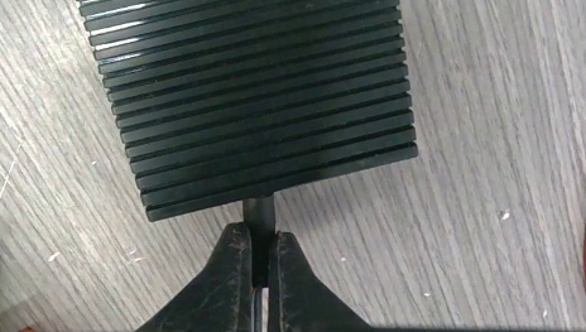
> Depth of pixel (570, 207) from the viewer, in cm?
About 17.6 centimeters
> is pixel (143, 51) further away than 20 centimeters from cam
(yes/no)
No
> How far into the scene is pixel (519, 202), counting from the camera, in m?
About 0.172 meters
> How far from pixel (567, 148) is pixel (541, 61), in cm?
About 3.0 centimeters
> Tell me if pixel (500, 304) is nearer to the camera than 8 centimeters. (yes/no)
No
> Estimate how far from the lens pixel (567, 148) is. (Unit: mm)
About 167 millimeters
